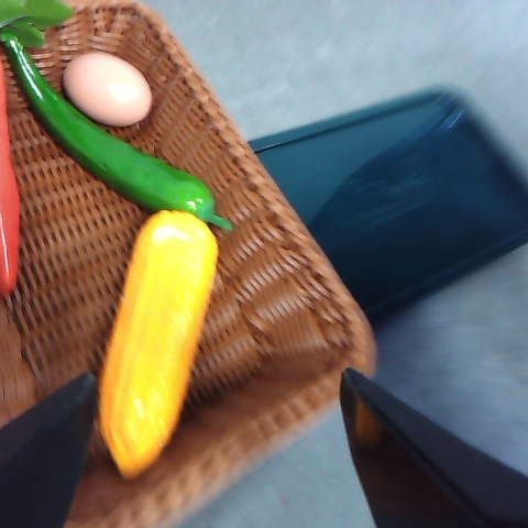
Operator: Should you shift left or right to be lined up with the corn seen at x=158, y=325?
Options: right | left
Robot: left
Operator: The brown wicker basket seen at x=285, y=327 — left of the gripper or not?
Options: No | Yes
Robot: No
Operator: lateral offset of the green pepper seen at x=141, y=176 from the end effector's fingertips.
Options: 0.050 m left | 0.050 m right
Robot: 0.050 m left
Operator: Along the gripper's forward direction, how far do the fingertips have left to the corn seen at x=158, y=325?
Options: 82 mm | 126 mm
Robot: 126 mm
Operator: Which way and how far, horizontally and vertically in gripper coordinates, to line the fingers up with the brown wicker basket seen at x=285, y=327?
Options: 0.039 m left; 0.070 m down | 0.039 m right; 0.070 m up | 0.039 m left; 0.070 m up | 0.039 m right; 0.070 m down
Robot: 0.039 m right; 0.070 m down
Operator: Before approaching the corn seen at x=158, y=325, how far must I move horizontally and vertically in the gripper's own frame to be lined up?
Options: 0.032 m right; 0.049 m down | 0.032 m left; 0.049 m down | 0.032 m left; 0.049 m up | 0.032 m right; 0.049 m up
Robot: 0.032 m left; 0.049 m down
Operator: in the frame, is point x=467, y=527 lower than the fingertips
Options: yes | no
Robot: yes
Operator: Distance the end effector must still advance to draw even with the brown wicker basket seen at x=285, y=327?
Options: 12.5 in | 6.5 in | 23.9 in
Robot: 6.5 in
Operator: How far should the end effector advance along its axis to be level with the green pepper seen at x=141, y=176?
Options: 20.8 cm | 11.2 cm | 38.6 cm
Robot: 20.8 cm
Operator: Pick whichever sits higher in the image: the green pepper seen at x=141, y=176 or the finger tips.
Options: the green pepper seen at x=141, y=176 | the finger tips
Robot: the green pepper seen at x=141, y=176
